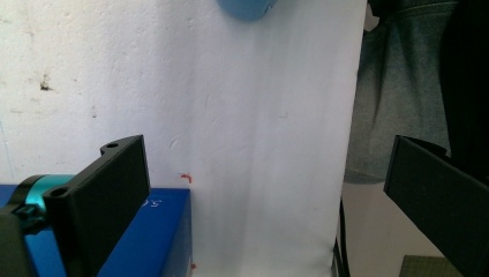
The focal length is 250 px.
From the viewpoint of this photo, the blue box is 6.1 inches away.
